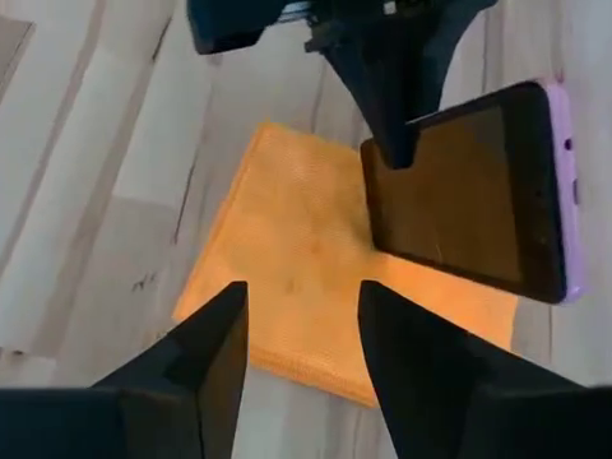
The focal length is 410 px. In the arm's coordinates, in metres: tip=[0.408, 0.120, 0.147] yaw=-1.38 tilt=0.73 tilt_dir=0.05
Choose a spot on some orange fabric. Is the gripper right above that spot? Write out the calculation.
Orange fabric: at (288, 244)
Where the gripper would land: (255, 348)
Gap right in the image ≈ 0.020 m
Gap up in the image ≈ 0.066 m
Image right, in the arm's axes = (cos(yaw), sin(yaw)) = (cos(-1.38), sin(-1.38)) = (0.190, -0.982)
Image up, in the arm's axes = (-sin(yaw), cos(yaw)) = (0.982, 0.190)
Move = gap right × image right + gap up × image up = 0.020 × (0.190, -0.982) + 0.066 × (0.982, 0.190) = (0.069, -0.007) m
Target = tip + move = (0.408, 0.120) + (0.069, -0.007) = (0.477, 0.113) m
Length of the move = √(0.069² + (-0.007)²) = 0.069 m
Lined up (within 0.02 m)? 0.069 ≥ 0.02, so no
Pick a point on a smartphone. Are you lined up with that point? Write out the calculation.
Smartphone: at (472, 212)
Where the gripper would land: (255, 348)
Gap right in the image ≈ 0.081 m
Gap up in the image ≈ 0.049 m
Image right, in the arm's axes = (cos(yaw), sin(yaw)) = (cos(-1.38), sin(-1.38)) = (0.190, -0.982)
Image up, in the arm's axes = (-sin(yaw), cos(yaw)) = (0.982, 0.190)
Move = gap right × image right + gap up × image up = 0.081 × (0.190, -0.982) + 0.049 × (0.982, 0.190) = (0.064, -0.070) m
Target = tip + move = (0.408, 0.120) + (0.064, -0.070) = (0.472, 0.050) m
Length of the move = √(0.064² + (-0.070)²) = 0.095 m
Lined up (within 0.02 m)? 0.095 ≥ 0.02, so no
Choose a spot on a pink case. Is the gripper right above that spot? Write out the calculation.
Pink case: at (557, 96)
Where the gripper would land: (255, 348)
Gap right in the image ≈ 0.081 m
Gap up in the image ≈ 0.066 m
Image right, in the arm's axes = (cos(yaw), sin(yaw)) = (cos(-1.38), sin(-1.38)) = (0.190, -0.982)
Image up, in the arm's axes = (-sin(yaw), cos(yaw)) = (0.982, 0.190)
Move = gap right × image right + gap up × image up = 0.081 × (0.190, -0.982) + 0.066 × (0.982, 0.190) = (0.080, -0.067) m
Target = tip + move = (0.408, 0.120) + (0.080, -0.067) = (0.488, 0.053) m
Length of the move = √(0.080² + (-0.067)²) = 0.104 m
Lined up (within 0.02 m)? 0.104 ≥ 0.02, so no
